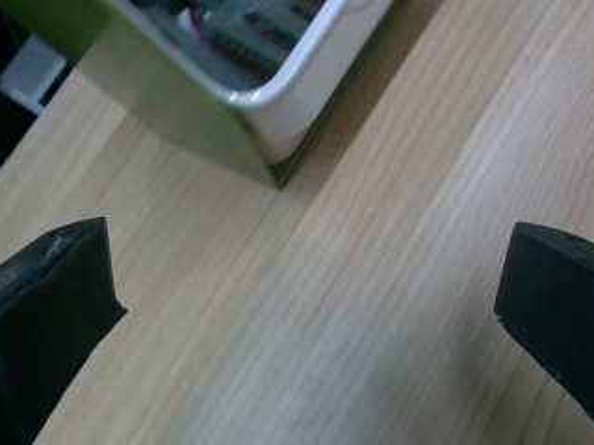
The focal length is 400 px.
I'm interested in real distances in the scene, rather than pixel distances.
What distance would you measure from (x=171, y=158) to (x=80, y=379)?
0.132 m

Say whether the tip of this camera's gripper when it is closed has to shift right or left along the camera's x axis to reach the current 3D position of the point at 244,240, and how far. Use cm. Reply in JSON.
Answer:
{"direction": "left", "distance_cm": 2.6}

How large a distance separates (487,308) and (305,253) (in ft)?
0.224

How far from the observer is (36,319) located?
0.204ft

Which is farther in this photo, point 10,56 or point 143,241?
point 10,56

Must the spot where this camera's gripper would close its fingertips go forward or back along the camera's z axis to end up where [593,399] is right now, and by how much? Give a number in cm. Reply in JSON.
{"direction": "back", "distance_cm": 4.0}

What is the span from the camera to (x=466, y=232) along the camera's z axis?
0.138m

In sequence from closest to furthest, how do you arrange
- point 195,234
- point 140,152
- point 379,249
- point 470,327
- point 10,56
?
point 470,327 → point 379,249 → point 195,234 → point 140,152 → point 10,56

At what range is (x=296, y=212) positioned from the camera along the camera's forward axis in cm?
17.6

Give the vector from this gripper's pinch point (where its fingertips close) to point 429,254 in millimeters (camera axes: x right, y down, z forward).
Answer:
(44, 3, 26)

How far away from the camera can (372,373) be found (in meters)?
0.133

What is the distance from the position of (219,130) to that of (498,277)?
10.4cm

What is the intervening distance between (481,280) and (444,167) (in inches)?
1.75

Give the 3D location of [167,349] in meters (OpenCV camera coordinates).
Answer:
(-0.059, 0.058, 0.179)

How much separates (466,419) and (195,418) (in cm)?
9.9

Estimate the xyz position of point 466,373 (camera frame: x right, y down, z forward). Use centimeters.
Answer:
(4.9, 4.4, 12.0)

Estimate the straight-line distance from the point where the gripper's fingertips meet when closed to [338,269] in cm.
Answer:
4.4

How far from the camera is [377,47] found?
0.195 metres

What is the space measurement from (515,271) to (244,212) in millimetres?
126

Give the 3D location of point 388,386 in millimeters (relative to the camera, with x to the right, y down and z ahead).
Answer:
(29, 52, 129)

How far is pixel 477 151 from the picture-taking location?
14.8 centimetres

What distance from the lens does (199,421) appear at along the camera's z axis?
0.155m

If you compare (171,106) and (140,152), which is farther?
(140,152)

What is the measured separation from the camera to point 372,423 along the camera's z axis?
12.6 centimetres

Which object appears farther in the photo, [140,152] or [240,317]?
[140,152]

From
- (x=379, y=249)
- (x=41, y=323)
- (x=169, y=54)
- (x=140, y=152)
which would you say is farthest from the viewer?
(x=140, y=152)

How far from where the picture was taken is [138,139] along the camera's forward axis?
27.1 centimetres
